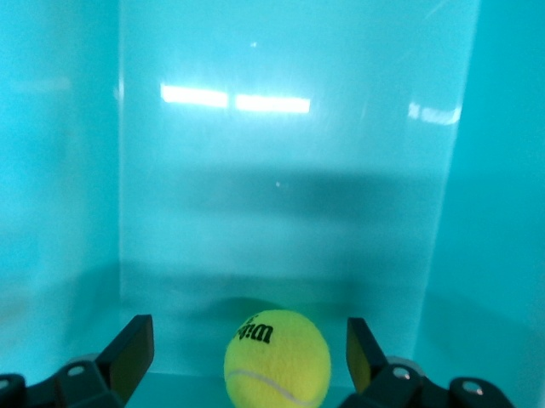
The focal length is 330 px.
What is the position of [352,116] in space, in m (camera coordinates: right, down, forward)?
(0.049, -0.057, 0.208)

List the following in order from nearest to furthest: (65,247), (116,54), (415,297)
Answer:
(65,247)
(116,54)
(415,297)

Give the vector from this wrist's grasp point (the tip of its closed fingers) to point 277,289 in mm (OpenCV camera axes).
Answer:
(13, -1, 68)

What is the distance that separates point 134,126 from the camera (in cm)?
20.7

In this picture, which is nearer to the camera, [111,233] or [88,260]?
[88,260]

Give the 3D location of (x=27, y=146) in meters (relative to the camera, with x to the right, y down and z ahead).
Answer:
(-0.106, -0.025, 0.140)

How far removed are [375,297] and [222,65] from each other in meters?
0.19

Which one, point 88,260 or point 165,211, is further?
point 165,211

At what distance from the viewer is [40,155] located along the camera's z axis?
147 millimetres

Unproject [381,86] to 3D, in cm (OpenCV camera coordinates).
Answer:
(6.7, -7.4, 20.4)

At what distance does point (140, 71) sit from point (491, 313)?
24.7 cm

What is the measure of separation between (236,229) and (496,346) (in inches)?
6.42

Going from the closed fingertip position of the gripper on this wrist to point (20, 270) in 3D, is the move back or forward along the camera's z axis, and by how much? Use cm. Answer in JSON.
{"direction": "back", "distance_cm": 1.9}

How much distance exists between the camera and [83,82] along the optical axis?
0.17 meters

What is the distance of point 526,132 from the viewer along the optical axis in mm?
166

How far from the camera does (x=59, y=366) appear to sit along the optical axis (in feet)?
0.57

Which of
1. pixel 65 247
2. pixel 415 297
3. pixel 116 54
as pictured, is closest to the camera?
pixel 65 247

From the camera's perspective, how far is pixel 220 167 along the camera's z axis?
21.4cm

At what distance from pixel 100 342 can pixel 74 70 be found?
165 millimetres

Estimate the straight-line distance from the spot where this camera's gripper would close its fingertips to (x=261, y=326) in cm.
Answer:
3.8

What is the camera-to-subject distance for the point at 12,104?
131mm

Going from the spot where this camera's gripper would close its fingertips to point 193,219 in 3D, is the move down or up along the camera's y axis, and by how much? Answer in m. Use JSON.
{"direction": "up", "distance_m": 0.050}

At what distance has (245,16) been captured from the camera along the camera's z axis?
0.643 feet

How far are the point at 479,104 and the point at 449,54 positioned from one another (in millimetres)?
36

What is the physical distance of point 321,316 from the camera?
0.23 m
